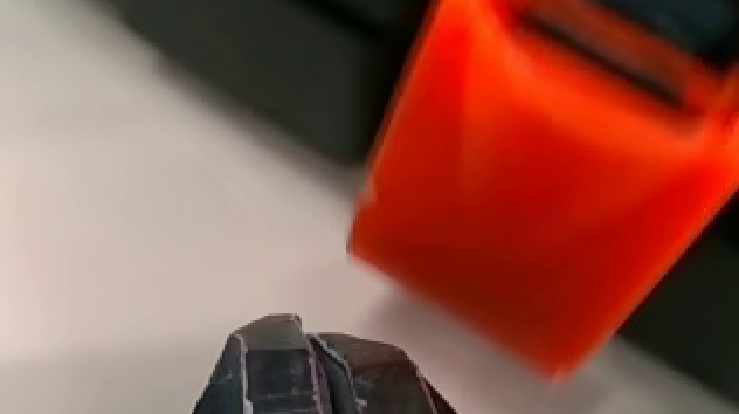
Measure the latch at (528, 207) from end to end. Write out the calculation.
True size ≈ 3.2 cm
Edges: (468, 320), (627, 21)
Size in the image = √((627 - 468)² + (320 - 21)²) = 339 px
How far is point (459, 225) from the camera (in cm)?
8.9
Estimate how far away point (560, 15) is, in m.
0.082
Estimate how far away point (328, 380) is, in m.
0.083
